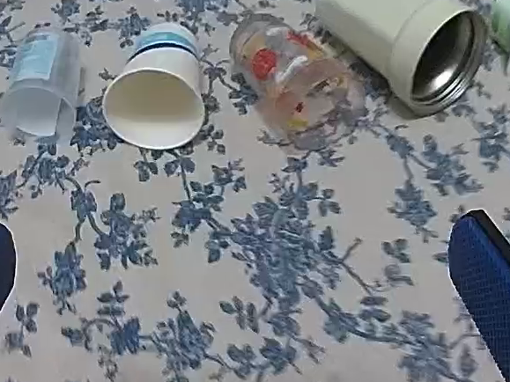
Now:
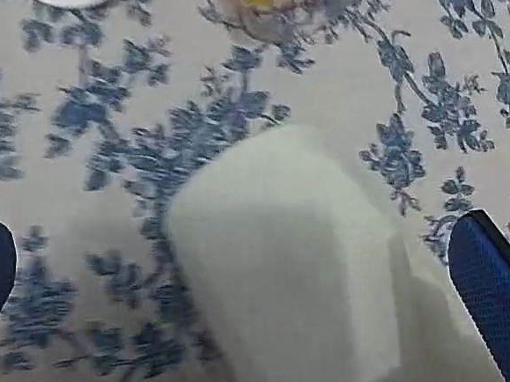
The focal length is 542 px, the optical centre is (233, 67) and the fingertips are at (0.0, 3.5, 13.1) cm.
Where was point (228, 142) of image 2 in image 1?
[297, 218]
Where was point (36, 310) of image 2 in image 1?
[187, 345]
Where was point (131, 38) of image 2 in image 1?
[215, 163]
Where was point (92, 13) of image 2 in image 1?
[182, 150]
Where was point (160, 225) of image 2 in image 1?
[263, 276]
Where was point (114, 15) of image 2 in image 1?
[198, 150]
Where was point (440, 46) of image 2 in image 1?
[430, 129]
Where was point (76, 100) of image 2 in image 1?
[186, 208]
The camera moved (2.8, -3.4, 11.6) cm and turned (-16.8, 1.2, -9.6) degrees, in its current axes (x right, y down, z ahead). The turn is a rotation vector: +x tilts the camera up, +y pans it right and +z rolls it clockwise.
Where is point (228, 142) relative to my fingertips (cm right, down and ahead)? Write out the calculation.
Match in image 1: (297, 218)
Lens distortion: too large to triangulate
Depth by eye ≈ 24.4 cm
Right of the camera = (x - centre x) × depth / focal length = (228 - 233) × 24.4 / 542 = -0.2 cm
Down from the camera = (y - centre y) × depth / focal length = (142 - 67) × 24.4 / 542 = 3.4 cm
From the fingertips = (right, down, depth) - fingertips = (-0.2, 3.4, 24.4) - (0.0, 3.5, 13.1) = (-0.2, -0.1, 11.3) cm
Would the fingertips close on that exact spot? no
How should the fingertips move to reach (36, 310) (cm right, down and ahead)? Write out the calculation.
Match in image 1: (187, 345)
Lens distortion: significant, but it mostly cancels in the depth
With the camera's turn undone = (187, 345) rotated by (16.8, -1.2, 9.6) degrees = (151, 156)
Parallax in y = 156 - 310 = -154 px
Pixels from centre = 156 - 67 = 89 px
Depth = (focal length × move down - pixels from centre × move ahead) / parallax = (542 × (-3.4) - 89 × 11.6) / (-154) = (-1842.8 - 1032.4) / (-154) = -2875.2 / (-154) = 18.7 cm
Right of the camera ≈ -7.7 cm
Down from the camera ≈ 9.6 cm
From the fingertips = (right, down, depth) - fingertips = (-7.7, 9.6, 18.7) - (0.0, 3.5, 13.1) = (-7.7, 6.1, 5.6) cm
Would the fingertips close on that exact spot? no
